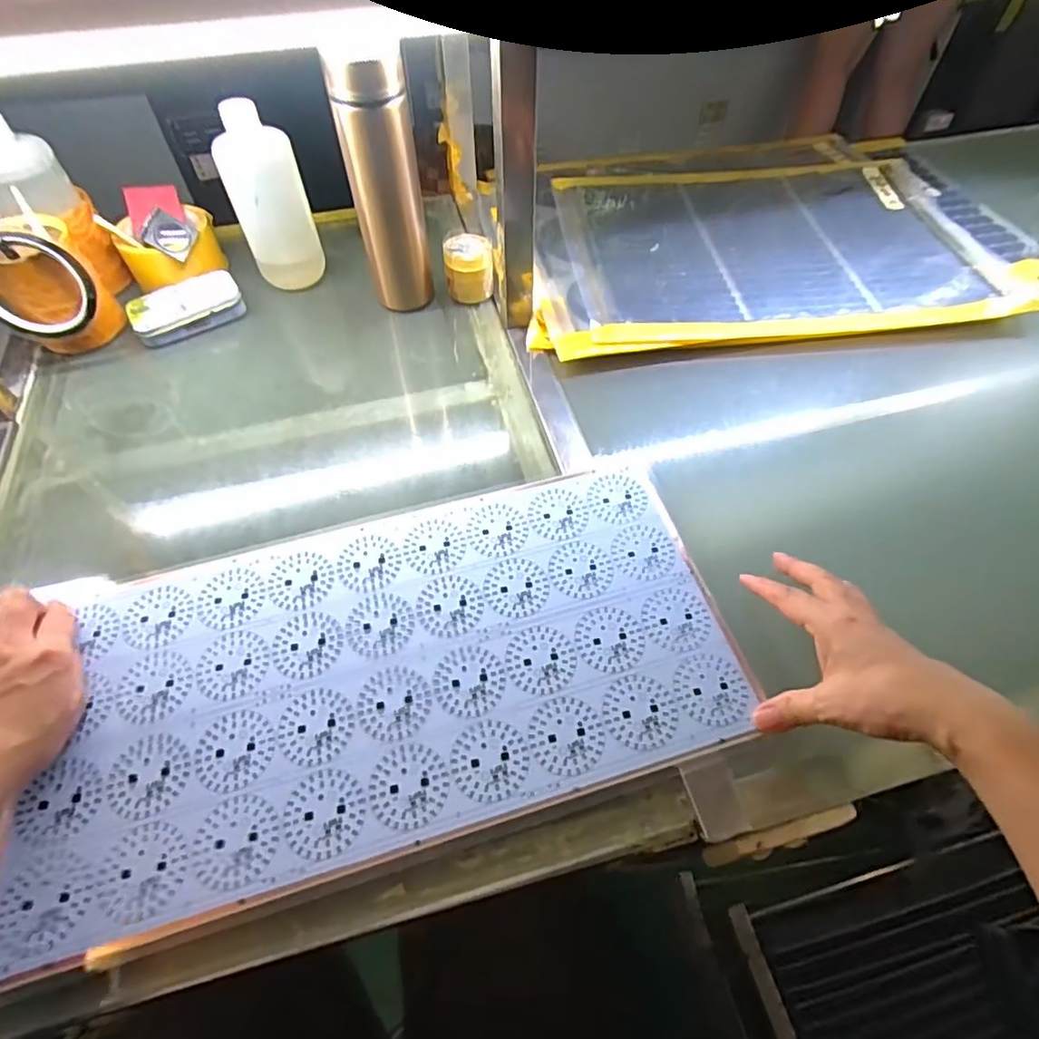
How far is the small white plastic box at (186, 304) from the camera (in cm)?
60.6
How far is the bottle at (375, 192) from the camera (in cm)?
55.0
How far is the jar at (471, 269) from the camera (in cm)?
63.0
